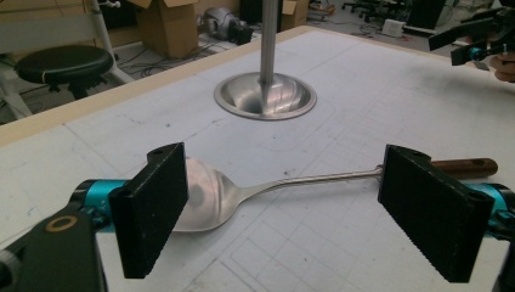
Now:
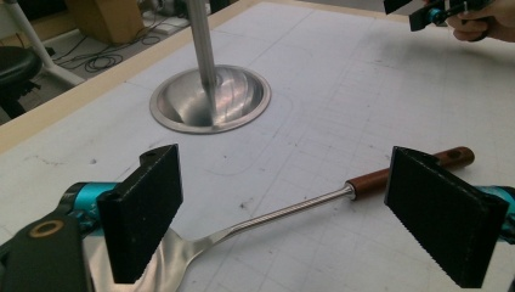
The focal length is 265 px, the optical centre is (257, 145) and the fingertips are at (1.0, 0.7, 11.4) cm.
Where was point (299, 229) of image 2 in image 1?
[332, 196]
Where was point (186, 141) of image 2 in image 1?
[242, 122]
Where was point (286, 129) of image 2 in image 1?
[327, 126]
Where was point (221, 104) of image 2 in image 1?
[272, 100]
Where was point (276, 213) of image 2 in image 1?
[314, 178]
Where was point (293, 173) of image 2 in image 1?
[330, 157]
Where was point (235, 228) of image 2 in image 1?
[279, 182]
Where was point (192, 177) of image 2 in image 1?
[246, 147]
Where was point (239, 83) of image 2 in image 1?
[289, 87]
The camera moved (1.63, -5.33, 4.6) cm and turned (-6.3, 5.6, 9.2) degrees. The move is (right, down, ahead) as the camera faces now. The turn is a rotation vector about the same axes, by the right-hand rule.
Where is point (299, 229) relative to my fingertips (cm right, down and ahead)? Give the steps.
In image 1: (332, 196)
Lens distortion: small
Corrected for the turn = (332, 196) rotated by (6.3, -5.6, -9.2) degrees = (309, 155)
Parallax in y = 155 - 229 = -74 px
Pixels from centre = 155 - 145 = 10 px
Depth = (focal length * move down - pixels from centre * move ahead) / parallax = (265 * (-5.33) - 10 * 4.6) / (-74) = (-1412.45 - 46) / (-74) = -1458.45 / (-74) = 19.7 cm
Right of the camera = (x - centre x) * depth / focal length = (299 - 257) * 19.7 / 265 = 3.1 cm
Down from the camera = (y - centre y) * depth / focal length = (229 - 145) * 19.7 / 265 = 6.2 cm
From the fingertips = (right, down, depth) - fingertips = (3.1, 6.2, 19.7) - (1.0, 0.7, 11.4) = (2.1, 5.5, 8.3) cm
Between the fingers? no
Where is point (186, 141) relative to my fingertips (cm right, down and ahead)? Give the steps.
In image 1: (242, 122)
Lens distortion: small
Corrected for the turn = (242, 122) rotated by (6.3, -5.6, -9.2) degrees = (209, 97)
Parallax in y = 97 - 141 = -44 px
Pixels from centre = 97 - 145 = -48 px
Depth = (focal length * move down - pixels from centre * move ahead) / parallax = (265 * (-5.33) - (-48) * 4.6) / (-44) = (-1412.45 - (-220.8)) / (-44) = -1191.65 / (-44) = 27.1 cm
Right of the camera = (x - centre x) * depth / focal length = (186 - 257) * 27.1 / 265 = -7.3 cm
Down from the camera = (y - centre y) * depth / focal length = (141 - 145) * 27.1 / 265 = -0.4 cm
From the fingertips = (right, down, depth) - fingertips = (-7.3, -0.4, 27.1) - (1.0, 0.7, 11.4) = (-8.3, -1.1, 15.7) cm
Between the fingers? no
